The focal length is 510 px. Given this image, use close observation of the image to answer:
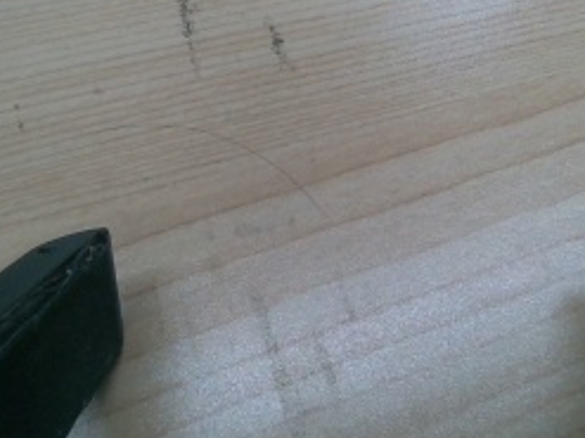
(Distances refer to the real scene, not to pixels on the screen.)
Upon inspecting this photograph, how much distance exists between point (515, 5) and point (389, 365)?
99mm

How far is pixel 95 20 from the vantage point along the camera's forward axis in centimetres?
13.3

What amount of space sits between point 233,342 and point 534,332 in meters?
0.056

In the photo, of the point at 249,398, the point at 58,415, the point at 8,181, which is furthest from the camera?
the point at 8,181

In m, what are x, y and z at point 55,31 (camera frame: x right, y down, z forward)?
(-0.060, -0.048, 0.132)

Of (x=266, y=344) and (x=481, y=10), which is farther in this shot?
(x=481, y=10)

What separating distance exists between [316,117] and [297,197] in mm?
21

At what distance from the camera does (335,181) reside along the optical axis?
10.9 centimetres

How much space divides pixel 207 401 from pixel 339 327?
0.027 m

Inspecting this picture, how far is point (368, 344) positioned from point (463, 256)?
26 mm

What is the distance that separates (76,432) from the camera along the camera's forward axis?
0.294 feet

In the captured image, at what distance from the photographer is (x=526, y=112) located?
0.115m

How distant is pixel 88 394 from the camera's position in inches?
3.01

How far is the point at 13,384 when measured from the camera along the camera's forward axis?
0.198ft

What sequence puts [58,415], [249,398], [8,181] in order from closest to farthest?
1. [58,415]
2. [249,398]
3. [8,181]

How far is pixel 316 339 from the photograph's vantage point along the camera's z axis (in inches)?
3.73

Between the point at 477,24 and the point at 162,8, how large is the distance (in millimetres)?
81

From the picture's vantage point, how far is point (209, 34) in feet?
0.425

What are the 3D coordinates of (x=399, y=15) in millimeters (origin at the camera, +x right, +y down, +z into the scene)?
(27, -52, 130)

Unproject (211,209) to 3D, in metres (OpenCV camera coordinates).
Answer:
(-0.017, -0.002, 0.107)

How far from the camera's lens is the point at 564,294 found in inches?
3.78

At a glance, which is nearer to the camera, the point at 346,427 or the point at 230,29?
the point at 346,427

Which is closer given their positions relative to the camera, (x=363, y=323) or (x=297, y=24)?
(x=363, y=323)
